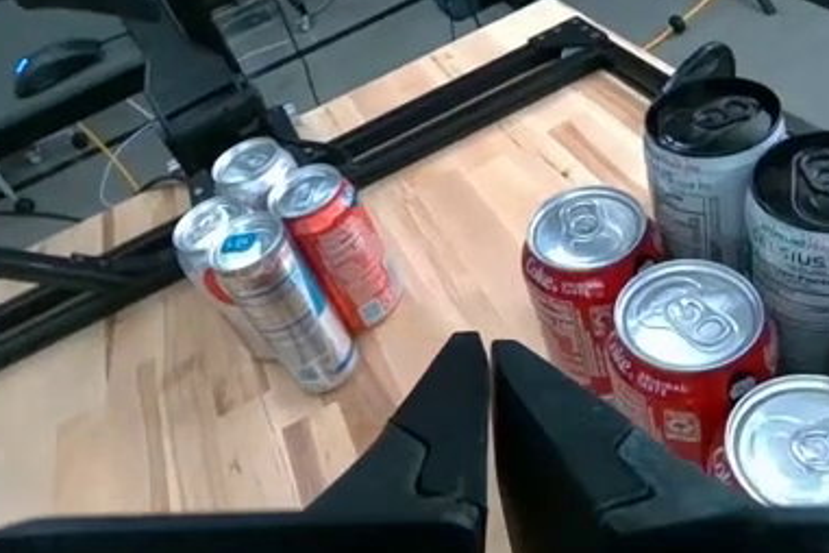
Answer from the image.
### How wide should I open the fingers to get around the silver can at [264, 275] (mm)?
51 mm

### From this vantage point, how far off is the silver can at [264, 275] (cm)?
44.2 cm

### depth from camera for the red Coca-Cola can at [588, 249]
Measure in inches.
12.2 in

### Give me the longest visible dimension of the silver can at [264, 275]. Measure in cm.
13.8 cm

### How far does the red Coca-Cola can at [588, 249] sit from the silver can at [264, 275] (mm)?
219 mm

